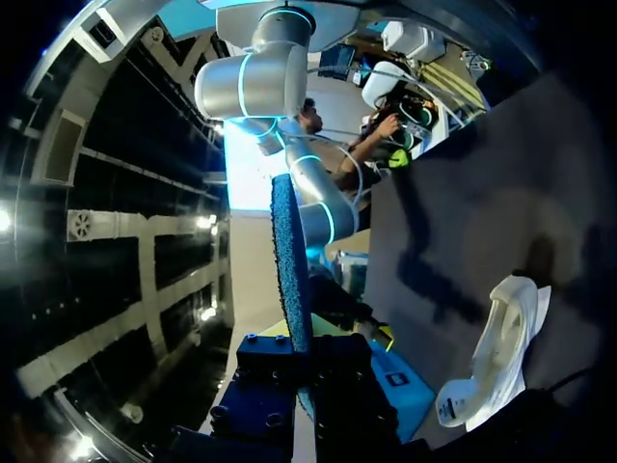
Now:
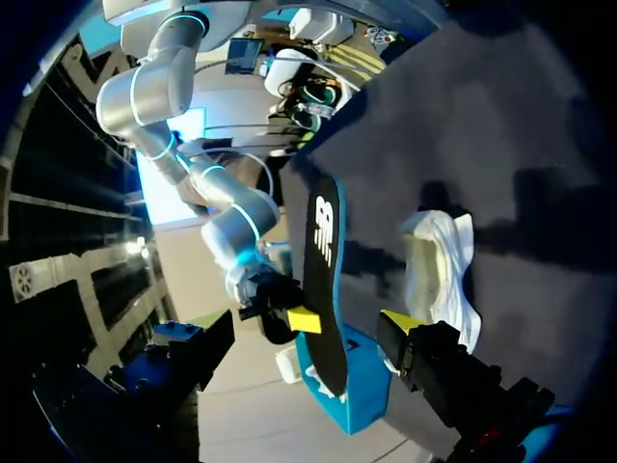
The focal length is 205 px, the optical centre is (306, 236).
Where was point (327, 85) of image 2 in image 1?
[423, 106]
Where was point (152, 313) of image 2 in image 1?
[206, 287]
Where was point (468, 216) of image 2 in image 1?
[549, 287]
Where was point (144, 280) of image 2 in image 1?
[206, 254]
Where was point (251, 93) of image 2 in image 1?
[343, 99]
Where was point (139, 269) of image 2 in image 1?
[204, 244]
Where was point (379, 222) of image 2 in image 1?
[467, 268]
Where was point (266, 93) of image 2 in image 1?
[360, 102]
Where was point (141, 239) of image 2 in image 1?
[213, 217]
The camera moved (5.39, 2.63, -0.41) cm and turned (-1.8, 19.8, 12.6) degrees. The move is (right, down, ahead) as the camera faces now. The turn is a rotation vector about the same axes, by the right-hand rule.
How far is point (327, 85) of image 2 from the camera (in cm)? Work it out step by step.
Same point in image 1: (423, 106)
Lens distortion: too large to triangulate
Depth ≈ 94.1 cm
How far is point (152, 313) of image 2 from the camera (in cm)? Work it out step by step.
Same point in image 1: (206, 287)
Lens distortion: too large to triangulate
Depth ≈ 453.3 cm
